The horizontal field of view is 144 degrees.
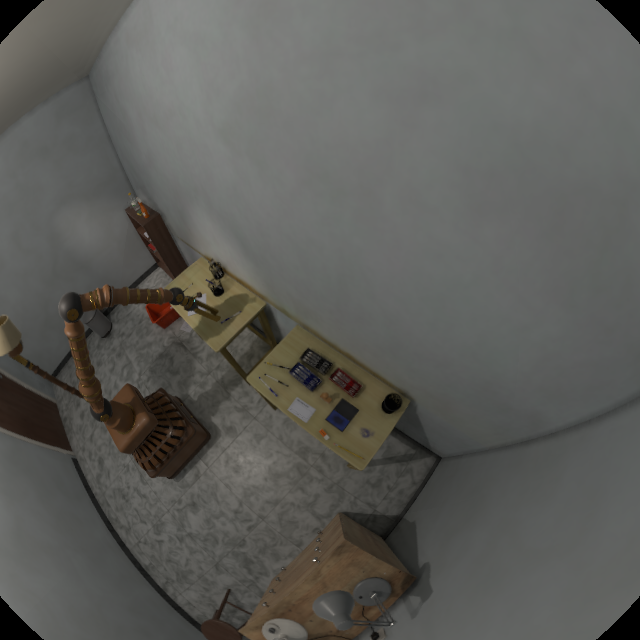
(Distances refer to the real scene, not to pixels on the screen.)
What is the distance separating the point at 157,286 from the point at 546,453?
3.736 m

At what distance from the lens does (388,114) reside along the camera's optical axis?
382 millimetres

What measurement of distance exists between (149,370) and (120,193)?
1979mm

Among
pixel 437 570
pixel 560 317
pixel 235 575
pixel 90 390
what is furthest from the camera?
pixel 235 575

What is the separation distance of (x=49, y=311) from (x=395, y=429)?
151.51 inches

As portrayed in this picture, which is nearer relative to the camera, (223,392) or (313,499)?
(313,499)

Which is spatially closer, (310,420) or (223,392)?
(310,420)

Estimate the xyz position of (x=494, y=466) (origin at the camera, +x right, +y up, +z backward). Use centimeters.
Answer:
(84.6, -71.0, -88.7)

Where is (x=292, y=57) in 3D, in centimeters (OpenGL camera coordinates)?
(-6.4, 61.0, -36.4)

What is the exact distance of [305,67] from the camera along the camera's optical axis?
37.6 cm

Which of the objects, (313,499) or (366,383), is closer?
(366,383)

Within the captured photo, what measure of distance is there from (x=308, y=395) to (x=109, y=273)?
2.896 meters

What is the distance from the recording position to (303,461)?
5.687ft

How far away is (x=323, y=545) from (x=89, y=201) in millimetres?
3556

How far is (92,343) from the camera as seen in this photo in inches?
91.63

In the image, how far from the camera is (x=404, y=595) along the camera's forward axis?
606mm

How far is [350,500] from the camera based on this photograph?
5.100 feet

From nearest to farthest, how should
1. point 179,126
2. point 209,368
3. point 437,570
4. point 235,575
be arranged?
1. point 437,570
2. point 179,126
3. point 235,575
4. point 209,368

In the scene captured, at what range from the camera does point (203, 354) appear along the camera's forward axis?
224.2 cm

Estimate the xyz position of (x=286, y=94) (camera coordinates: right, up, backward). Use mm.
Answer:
(-85, 570, -463)

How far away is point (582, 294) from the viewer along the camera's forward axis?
333mm

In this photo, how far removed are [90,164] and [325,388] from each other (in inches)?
119.77

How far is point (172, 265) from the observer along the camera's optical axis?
234.7 cm
